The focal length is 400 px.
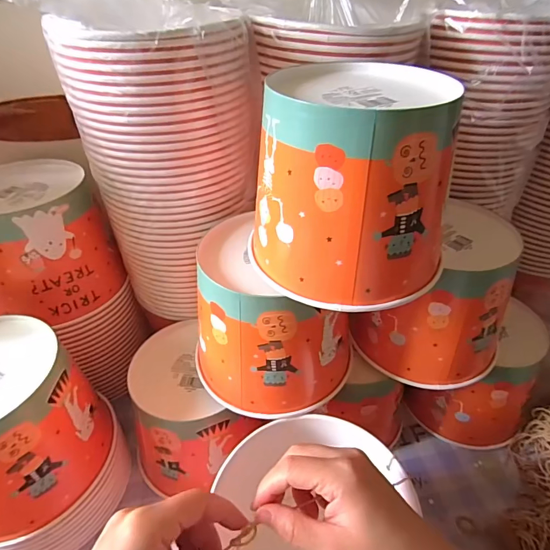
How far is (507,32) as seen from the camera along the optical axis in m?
0.33

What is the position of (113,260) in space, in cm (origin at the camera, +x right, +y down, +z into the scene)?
(-18.9, -1.7, 47.1)

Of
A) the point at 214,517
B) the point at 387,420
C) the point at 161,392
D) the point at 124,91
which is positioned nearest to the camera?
the point at 214,517

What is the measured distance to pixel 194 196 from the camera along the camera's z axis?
380mm

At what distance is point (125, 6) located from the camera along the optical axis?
1.034 feet

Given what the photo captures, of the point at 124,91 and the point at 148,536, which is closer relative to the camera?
the point at 148,536

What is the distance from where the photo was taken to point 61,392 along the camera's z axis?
351 millimetres

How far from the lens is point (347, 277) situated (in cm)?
26.8

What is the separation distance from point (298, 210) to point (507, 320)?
35.1cm

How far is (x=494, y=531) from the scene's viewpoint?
406 millimetres

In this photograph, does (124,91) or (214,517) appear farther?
(124,91)

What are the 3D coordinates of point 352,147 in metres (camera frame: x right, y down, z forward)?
(0.044, -0.073, 0.220)

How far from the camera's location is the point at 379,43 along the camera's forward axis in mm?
318

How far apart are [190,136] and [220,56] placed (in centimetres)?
6.9

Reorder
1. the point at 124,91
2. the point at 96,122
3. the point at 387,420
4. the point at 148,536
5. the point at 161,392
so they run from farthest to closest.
the point at 387,420
the point at 161,392
the point at 96,122
the point at 124,91
the point at 148,536

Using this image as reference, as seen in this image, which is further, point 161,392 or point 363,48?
point 161,392

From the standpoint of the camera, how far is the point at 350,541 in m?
0.24

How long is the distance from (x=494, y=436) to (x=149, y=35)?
21.44 inches

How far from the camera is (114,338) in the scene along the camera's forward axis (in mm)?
499

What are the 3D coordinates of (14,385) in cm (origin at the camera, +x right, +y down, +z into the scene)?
(-21.4, 9.0, 33.8)

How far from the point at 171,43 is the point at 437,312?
0.30 m

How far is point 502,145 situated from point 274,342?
300mm

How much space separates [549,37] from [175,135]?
339 mm
